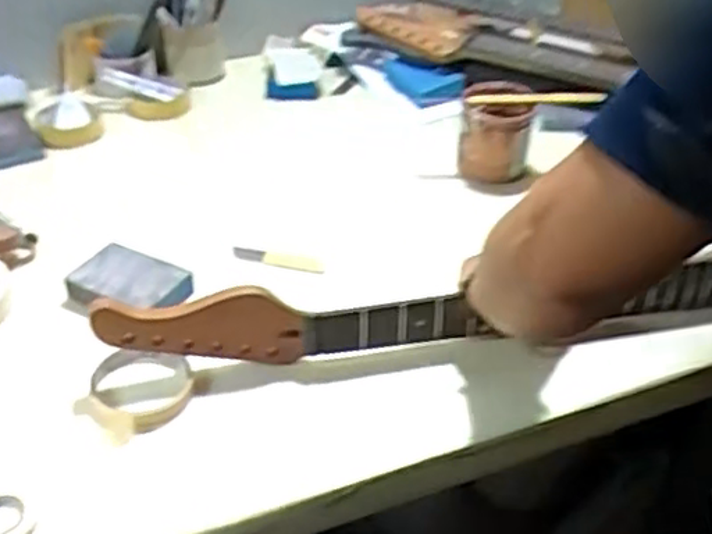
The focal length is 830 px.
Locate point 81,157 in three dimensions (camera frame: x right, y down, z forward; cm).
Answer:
(-38.1, -15.1, 113.7)

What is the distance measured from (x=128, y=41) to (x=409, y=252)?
50.4 centimetres

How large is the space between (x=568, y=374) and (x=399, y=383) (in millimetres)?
147

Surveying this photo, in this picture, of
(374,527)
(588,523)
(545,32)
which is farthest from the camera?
(545,32)

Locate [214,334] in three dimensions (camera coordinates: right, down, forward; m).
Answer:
(-0.120, 0.057, 0.701)

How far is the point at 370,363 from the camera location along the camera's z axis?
73.8 cm

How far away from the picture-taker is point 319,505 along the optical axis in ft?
2.046

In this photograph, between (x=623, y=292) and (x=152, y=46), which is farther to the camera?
(x=152, y=46)

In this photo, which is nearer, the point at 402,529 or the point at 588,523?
the point at 402,529

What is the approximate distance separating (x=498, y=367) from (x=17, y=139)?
0.691 metres

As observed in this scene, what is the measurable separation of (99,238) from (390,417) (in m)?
0.651

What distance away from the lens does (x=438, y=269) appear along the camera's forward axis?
1235 millimetres

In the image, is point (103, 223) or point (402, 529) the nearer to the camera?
point (402, 529)

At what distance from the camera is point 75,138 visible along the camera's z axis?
1.038 metres

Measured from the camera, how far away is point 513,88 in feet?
3.430

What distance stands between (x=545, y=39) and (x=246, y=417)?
0.917 meters

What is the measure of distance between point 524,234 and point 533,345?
299 millimetres

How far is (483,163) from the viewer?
1.036m

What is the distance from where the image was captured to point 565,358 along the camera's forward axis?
74.4 cm

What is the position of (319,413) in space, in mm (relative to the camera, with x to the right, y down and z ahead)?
(-32, 129, 728)

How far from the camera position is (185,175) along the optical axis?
1.238 metres

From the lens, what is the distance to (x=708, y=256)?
75.7 cm

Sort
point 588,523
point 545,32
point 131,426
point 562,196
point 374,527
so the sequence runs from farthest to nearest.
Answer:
1. point 545,32
2. point 588,523
3. point 374,527
4. point 131,426
5. point 562,196
